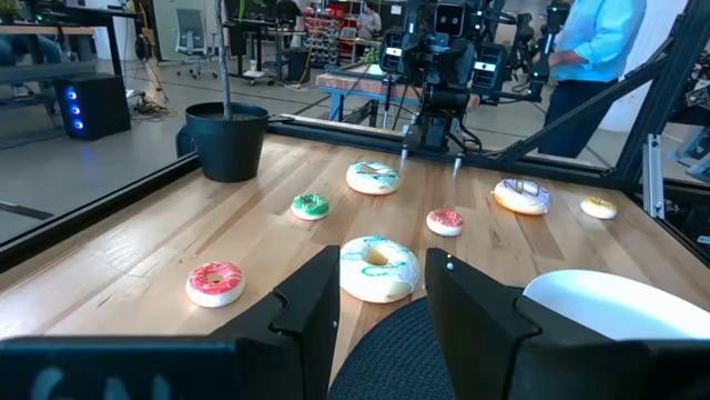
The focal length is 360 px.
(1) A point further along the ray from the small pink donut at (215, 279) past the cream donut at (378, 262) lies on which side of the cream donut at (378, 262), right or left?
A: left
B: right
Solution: B
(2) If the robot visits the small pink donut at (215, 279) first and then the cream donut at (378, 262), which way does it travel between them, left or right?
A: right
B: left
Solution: A
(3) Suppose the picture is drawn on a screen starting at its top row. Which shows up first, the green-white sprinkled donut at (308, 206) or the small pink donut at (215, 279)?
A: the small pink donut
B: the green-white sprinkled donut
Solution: B
